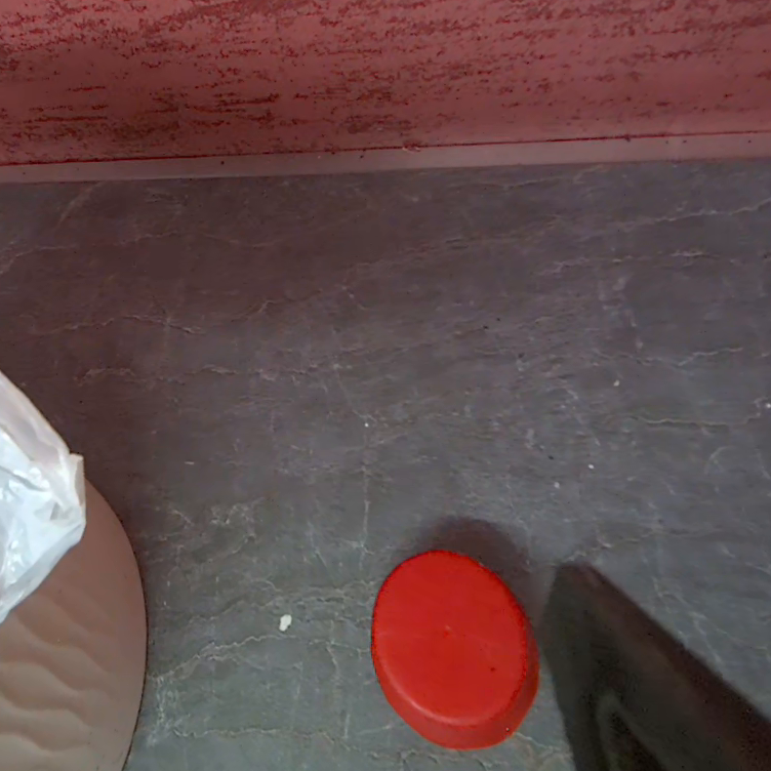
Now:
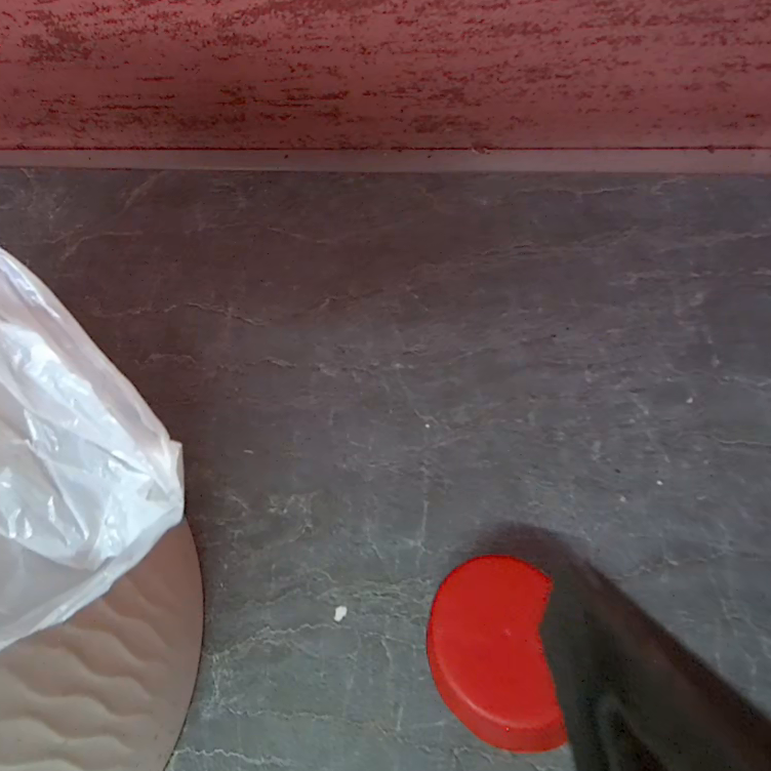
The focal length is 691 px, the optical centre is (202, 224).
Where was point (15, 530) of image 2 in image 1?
out of view
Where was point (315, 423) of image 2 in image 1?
[255, 430]
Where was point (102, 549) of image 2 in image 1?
[5, 576]
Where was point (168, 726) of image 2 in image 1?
[111, 756]
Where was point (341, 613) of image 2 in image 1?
[287, 622]
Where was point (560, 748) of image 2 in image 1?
[506, 743]
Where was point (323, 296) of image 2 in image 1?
[261, 301]
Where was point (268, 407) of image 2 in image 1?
[208, 416]
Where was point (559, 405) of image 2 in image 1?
[493, 396]
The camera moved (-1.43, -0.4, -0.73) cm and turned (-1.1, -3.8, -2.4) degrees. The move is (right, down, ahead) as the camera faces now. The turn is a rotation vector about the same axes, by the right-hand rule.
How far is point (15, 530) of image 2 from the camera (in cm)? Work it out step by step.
Same point in image 1: out of view, so can't triangulate
Estimated depth ≈ 17.7 cm
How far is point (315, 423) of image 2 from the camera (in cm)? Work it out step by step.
Same point in image 1: (255, 430)
Lens distortion: small, but non-square pixels can throw off triangulation
Estimated depth ≈ 41.9 cm
